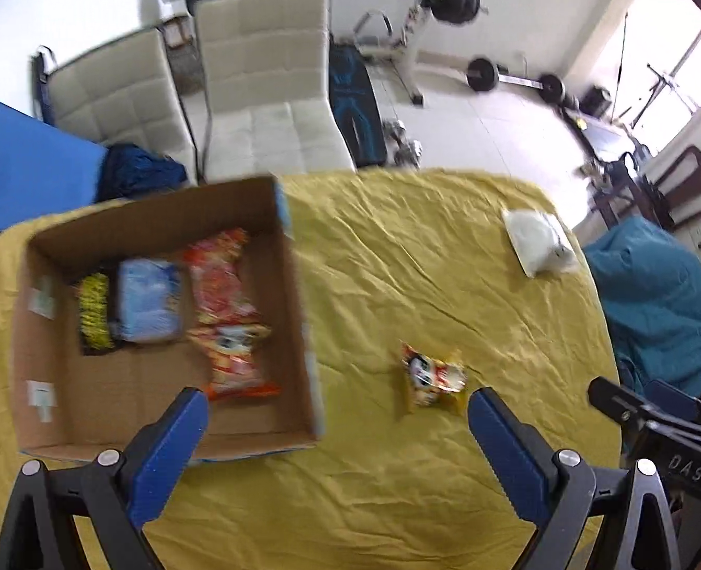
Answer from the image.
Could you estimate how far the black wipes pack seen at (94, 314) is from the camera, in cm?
Roughly 29.1 centimeters
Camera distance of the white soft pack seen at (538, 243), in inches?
Roughly 15.6 inches
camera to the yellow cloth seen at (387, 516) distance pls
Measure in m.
Roughly 0.295 meters
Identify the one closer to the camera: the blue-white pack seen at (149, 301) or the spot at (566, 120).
The blue-white pack seen at (149, 301)
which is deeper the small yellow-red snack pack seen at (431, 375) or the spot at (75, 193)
The spot at (75, 193)
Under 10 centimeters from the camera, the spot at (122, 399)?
Nope
